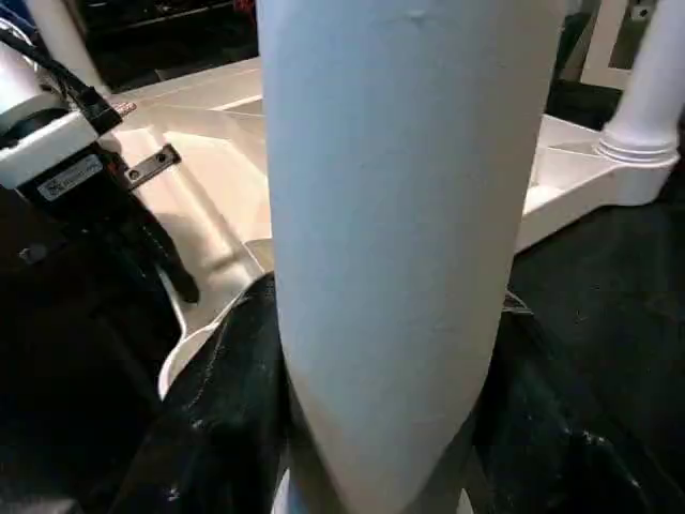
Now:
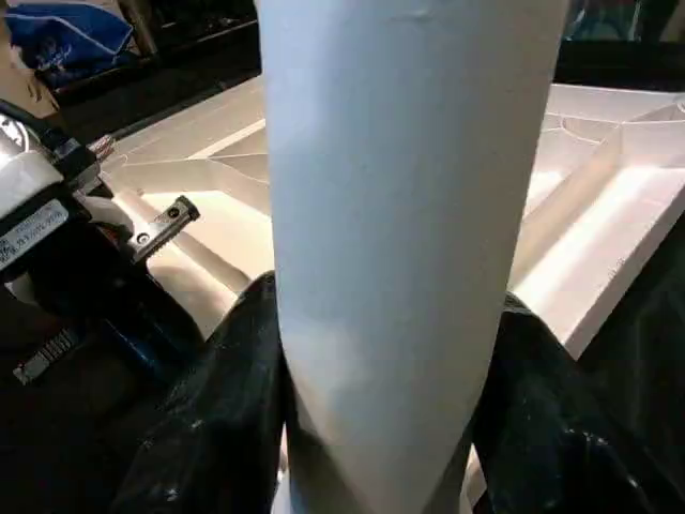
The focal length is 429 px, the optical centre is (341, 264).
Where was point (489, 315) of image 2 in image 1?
on the gripper
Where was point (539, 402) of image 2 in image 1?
on the gripper
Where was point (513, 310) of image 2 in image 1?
on the gripper
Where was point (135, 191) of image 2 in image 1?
hidden
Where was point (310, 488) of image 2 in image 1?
on the gripper
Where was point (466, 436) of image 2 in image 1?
on the gripper
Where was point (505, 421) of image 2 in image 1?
on the gripper
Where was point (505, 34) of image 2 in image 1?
on the gripper
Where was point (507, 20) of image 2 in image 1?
on the gripper
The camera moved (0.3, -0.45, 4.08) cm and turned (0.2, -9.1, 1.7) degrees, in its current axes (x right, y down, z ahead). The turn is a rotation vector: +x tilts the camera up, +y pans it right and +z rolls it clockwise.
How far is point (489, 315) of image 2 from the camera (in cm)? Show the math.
Same point in image 1: it moves with the camera, so can't triangulate
Depth by eye: about 6.2 cm
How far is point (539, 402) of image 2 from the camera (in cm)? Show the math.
Same point in image 1: it moves with the camera, so can't triangulate
Depth by eye: about 6.0 cm
